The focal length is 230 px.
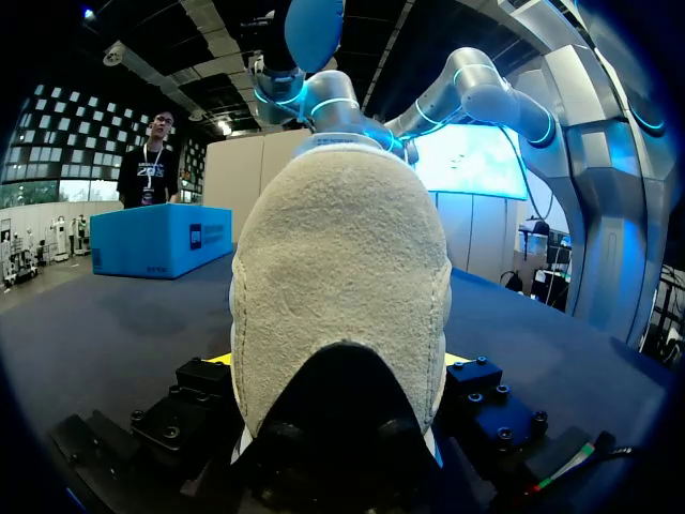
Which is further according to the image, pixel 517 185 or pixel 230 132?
pixel 230 132

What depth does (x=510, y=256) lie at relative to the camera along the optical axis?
2296 mm

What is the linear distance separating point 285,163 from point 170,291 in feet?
7.432

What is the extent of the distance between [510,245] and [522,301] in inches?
107.96

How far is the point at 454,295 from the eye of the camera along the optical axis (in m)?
0.332

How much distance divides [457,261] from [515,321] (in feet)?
7.695

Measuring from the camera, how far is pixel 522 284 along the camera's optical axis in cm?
201.0

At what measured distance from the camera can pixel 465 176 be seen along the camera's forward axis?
1.618m

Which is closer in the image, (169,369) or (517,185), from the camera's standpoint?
(169,369)

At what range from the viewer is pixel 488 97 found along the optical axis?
294mm

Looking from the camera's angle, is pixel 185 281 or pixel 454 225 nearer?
pixel 185 281

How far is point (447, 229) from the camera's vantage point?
2.250 metres

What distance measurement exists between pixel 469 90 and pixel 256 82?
1.388 feet

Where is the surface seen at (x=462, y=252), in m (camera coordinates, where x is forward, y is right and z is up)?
(2.269, 1.366, 0.112)

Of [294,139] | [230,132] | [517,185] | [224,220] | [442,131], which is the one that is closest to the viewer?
[224,220]

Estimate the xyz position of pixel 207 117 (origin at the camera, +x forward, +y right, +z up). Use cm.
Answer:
(406.7, -334.2, 362.9)

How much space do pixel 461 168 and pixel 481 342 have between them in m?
1.910

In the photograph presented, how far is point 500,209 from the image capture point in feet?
6.735

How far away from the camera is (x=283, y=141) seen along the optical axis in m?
2.187

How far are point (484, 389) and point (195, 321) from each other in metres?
0.254

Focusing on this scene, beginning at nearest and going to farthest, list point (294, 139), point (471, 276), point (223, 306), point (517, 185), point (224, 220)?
point (223, 306) < point (471, 276) < point (224, 220) < point (517, 185) < point (294, 139)

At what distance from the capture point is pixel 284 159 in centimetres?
221.9

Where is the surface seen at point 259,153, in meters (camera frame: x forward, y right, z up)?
(2.225, -0.912, 1.222)
